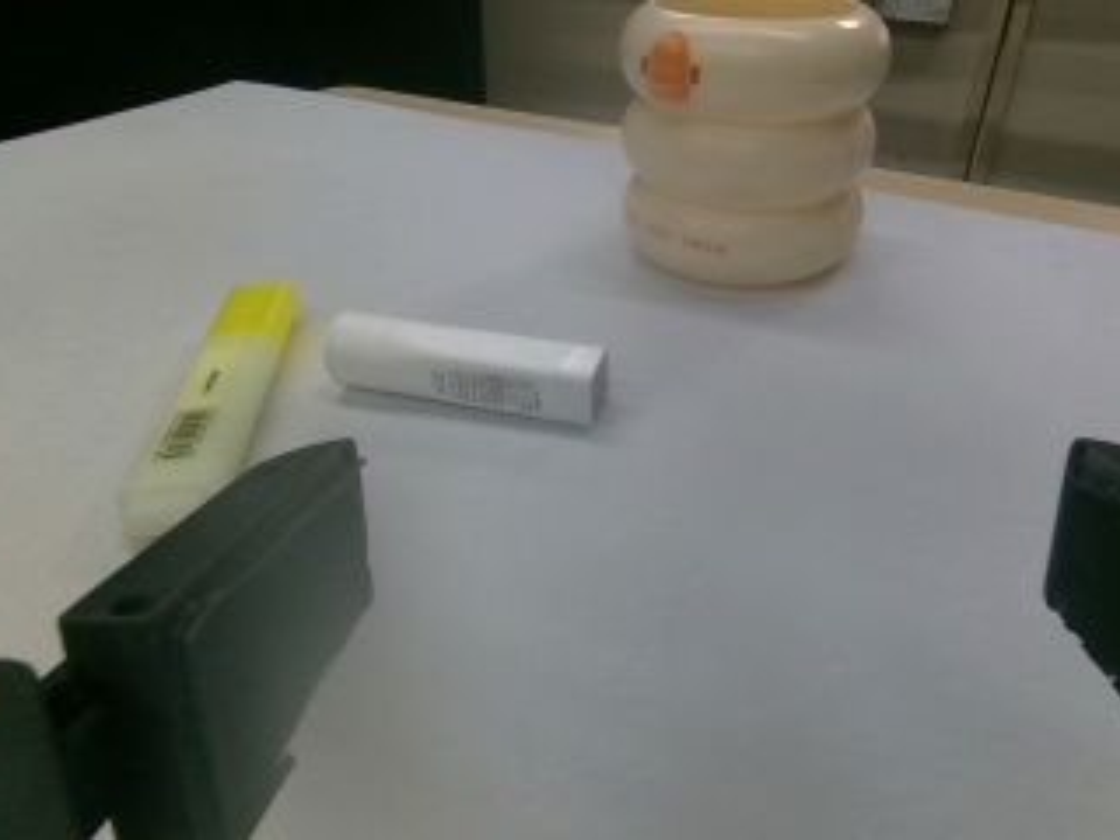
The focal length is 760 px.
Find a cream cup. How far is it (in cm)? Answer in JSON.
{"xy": [768, 61], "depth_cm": 25.8}
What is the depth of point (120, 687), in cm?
5.9
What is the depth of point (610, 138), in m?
0.55
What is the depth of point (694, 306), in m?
0.30
